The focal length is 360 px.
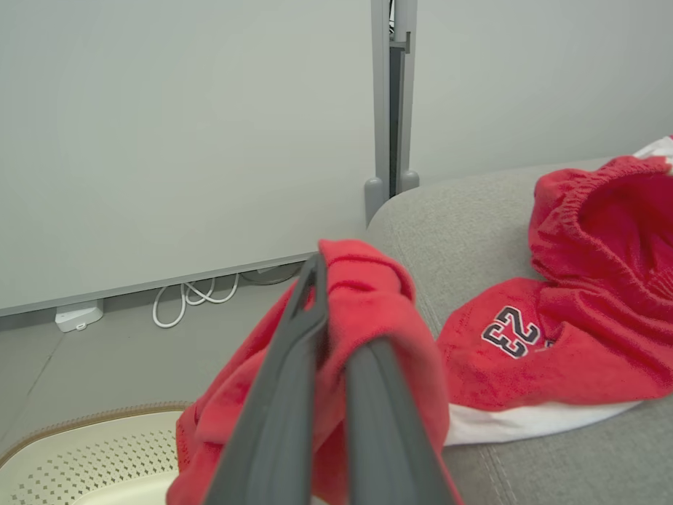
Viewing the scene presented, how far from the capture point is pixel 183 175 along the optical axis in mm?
656

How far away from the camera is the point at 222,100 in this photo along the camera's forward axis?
593 mm

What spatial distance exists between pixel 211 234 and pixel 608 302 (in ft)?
2.236

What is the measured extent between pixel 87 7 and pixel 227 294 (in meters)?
0.588

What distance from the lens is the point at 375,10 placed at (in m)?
0.557

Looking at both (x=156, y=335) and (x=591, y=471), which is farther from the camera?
(x=156, y=335)

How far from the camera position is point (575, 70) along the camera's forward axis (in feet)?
2.194

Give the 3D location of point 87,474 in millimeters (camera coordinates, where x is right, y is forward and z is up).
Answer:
(-349, 481, -311)

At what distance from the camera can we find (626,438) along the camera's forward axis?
193 millimetres

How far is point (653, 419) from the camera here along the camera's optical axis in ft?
0.643

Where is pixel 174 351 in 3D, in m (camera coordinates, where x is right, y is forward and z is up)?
(-0.335, 0.727, -0.205)

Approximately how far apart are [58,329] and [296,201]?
2.064ft

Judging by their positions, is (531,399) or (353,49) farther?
(353,49)

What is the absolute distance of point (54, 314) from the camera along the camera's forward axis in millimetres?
840

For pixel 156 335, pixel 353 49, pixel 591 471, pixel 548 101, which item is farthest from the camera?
pixel 156 335

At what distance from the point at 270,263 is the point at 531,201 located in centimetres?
57.0

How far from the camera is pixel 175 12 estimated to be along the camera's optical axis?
0.507 metres

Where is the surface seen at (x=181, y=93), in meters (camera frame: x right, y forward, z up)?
(-0.256, 0.574, 0.263)

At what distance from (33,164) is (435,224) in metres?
0.678

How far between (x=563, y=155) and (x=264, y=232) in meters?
0.685

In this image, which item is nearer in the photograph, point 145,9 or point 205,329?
point 145,9

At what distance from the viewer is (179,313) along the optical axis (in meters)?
0.812

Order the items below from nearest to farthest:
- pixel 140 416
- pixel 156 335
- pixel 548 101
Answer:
pixel 140 416 → pixel 548 101 → pixel 156 335
